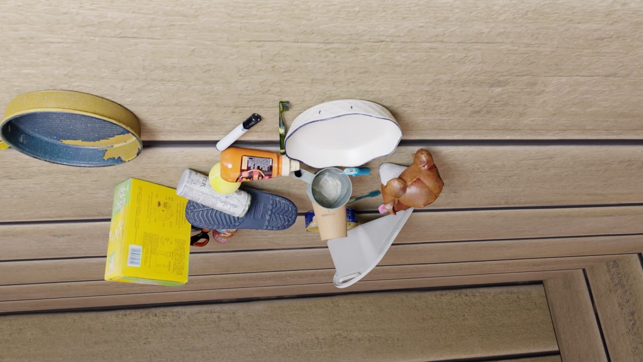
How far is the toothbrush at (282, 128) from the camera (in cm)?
80.6
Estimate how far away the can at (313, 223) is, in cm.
129.0
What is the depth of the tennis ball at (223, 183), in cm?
91.7
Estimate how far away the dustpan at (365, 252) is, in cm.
129.6
